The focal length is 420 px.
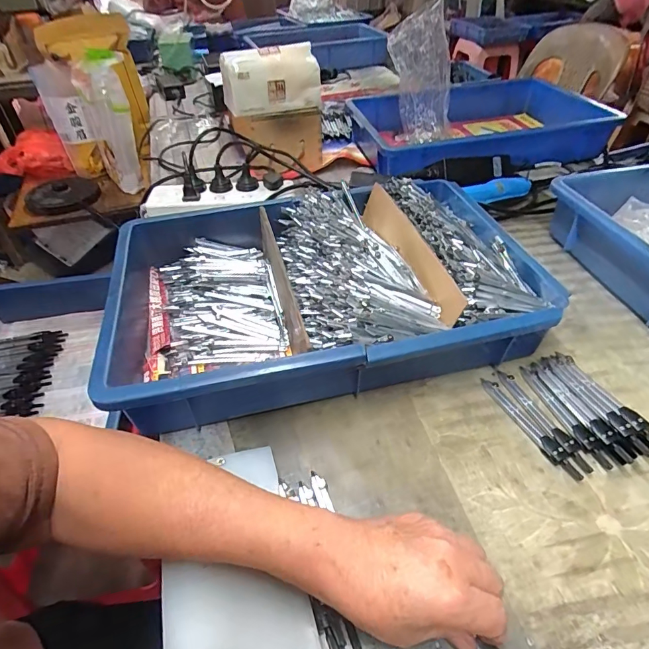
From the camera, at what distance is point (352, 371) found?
36.4 cm

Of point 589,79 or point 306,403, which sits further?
point 589,79

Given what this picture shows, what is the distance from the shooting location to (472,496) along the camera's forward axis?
0.338 m

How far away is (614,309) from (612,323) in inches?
0.99

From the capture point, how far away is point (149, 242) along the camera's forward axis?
0.519m

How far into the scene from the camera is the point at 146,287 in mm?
510

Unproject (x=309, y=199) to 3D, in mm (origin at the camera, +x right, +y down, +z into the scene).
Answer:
(-18, -153, 515)

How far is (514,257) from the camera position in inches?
18.27

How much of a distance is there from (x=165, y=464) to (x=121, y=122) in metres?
0.798

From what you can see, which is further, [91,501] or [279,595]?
[279,595]

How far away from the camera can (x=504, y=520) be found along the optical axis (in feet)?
1.061

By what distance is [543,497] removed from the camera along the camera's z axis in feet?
1.099

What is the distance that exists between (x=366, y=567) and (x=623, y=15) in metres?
2.021

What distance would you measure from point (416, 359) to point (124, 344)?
300mm

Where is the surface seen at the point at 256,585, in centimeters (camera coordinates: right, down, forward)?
(-4.5, 17.2, 27.7)

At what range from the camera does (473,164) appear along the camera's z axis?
647 mm

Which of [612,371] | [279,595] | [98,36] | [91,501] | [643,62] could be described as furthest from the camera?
[643,62]

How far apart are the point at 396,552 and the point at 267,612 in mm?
97

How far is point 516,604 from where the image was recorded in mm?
285

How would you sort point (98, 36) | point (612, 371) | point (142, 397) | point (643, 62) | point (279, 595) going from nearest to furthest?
point (279, 595) → point (142, 397) → point (612, 371) → point (98, 36) → point (643, 62)

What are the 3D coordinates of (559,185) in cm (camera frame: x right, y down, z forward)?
(29.5, -17.4, 52.8)

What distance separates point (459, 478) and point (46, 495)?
293 mm
